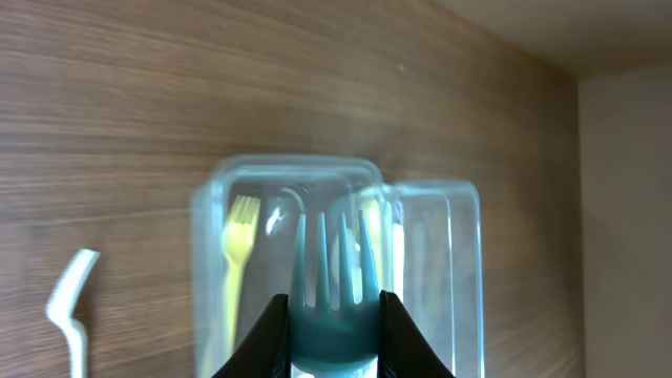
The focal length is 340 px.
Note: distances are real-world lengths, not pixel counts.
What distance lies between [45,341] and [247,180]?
174 millimetres

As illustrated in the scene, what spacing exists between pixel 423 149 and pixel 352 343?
1.293ft

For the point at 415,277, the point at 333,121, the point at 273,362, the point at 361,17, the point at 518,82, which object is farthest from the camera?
the point at 518,82

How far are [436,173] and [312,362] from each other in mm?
411

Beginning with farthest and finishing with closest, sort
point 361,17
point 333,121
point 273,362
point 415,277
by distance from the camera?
point 415,277, point 361,17, point 333,121, point 273,362

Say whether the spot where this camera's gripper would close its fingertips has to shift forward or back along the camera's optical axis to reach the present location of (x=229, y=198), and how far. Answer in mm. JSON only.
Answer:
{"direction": "forward", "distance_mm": 196}

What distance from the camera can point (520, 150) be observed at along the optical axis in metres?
0.61

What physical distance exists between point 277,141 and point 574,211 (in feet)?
2.42

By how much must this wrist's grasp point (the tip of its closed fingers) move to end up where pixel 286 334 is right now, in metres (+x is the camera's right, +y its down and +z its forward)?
(-0.011, 0.000, -0.017)

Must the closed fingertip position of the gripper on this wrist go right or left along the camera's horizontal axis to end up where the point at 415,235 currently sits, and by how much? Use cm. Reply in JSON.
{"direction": "right", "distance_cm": 10.1}

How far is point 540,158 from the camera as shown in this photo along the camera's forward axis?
2.166 feet

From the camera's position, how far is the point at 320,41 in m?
0.36

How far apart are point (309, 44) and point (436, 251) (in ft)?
1.00

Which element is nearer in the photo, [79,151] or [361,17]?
[79,151]

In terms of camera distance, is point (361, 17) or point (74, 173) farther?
point (361, 17)

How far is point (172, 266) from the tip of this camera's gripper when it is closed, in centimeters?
21.5

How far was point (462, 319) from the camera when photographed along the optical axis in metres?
0.49

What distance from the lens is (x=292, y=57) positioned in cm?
33.6

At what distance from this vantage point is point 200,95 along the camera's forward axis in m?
0.28

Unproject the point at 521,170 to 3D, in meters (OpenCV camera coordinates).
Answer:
(0.333, -0.035, 0.612)

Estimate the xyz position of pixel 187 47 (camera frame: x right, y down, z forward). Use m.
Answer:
(-0.122, -0.117, 0.278)

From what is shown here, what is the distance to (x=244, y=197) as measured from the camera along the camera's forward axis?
11.80 inches

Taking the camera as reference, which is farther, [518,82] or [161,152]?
[518,82]

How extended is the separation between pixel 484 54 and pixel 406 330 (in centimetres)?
58.5

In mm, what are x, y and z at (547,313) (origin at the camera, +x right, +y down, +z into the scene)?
(414, 243, 663)

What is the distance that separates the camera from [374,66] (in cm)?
40.1

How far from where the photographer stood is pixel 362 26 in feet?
1.29
